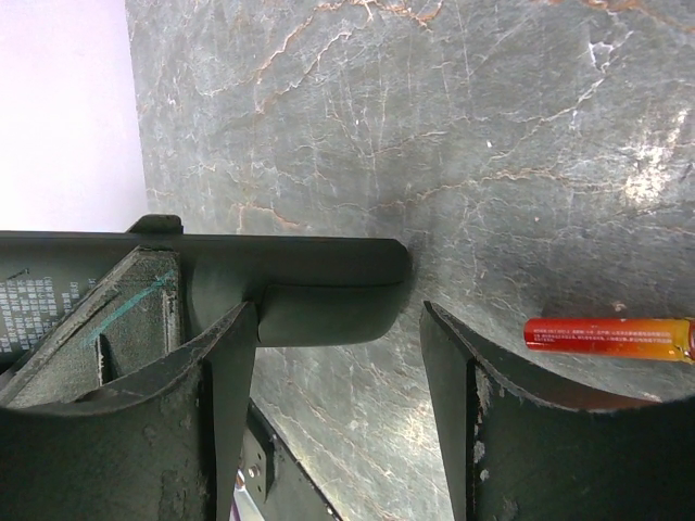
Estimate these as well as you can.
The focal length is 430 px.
how far r the fingers from the orange battery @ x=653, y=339
No need to be exact.
0.09 meters.
